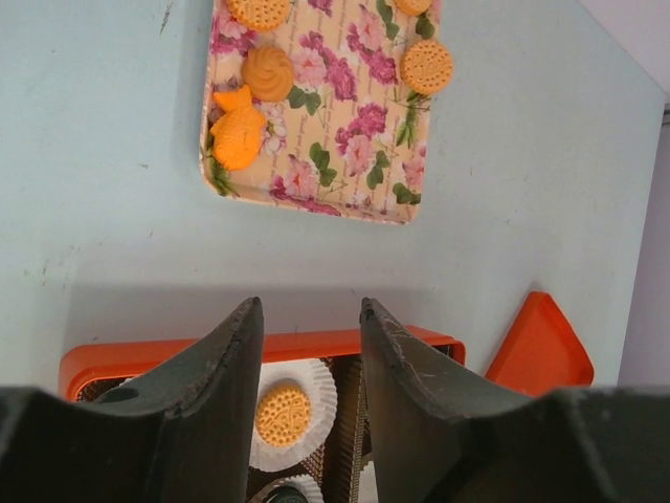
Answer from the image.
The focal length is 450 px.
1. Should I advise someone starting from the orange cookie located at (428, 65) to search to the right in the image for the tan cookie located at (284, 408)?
no
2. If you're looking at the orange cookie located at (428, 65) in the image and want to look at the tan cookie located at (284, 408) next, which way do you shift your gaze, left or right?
left
